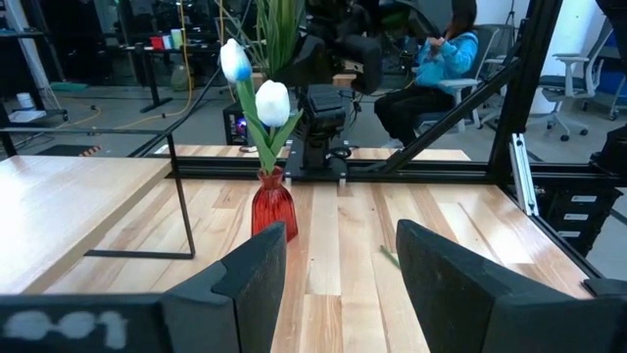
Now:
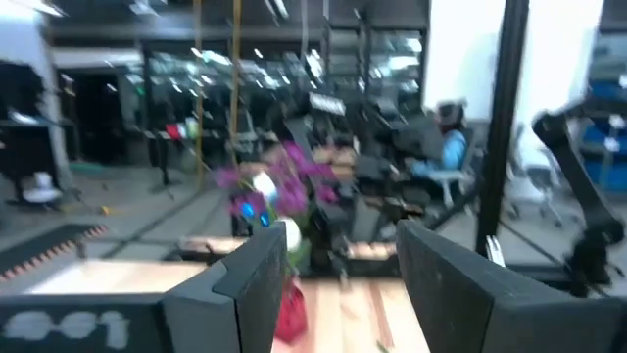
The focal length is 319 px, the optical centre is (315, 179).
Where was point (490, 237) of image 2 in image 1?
[515, 133]
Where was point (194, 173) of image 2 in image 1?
[184, 89]
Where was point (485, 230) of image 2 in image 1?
[510, 123]
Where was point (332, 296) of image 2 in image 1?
[329, 199]
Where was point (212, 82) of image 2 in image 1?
out of view
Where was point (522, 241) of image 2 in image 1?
hidden
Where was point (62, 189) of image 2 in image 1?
[46, 109]
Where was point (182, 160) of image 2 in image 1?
[171, 76]
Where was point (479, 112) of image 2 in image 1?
[495, 18]
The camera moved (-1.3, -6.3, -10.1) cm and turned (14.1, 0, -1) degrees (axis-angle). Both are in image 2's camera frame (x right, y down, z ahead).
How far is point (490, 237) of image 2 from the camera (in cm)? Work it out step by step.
Match in image 1: (515, 133)
Lens distortion: small
Without the rotation = (515, 133) rotated by (-14.1, 0, 1) degrees = (514, 215)
Disparity in x = 514 - 490 = 24 px
Pixels from centre = 514 - 315 = 199 px
Depth = (focal length * move right - pixels from centre * move ahead) / disparity = (319 * (-1.3) - 199 * (-10.1)) / 24 = (-414.7 - (-2009.9)) / 24 = 1595.2 / 24 = 66.5 cm
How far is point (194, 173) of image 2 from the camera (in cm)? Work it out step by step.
Match in image 1: (184, 89)
Lens distortion: small
Without the rotation = (184, 89) rotated by (-14.1, 0, 1) degrees = (190, 168)
Disparity in y = 168 - 173 = -5 px, too small to triangulate
Depth ~ 450.9 cm
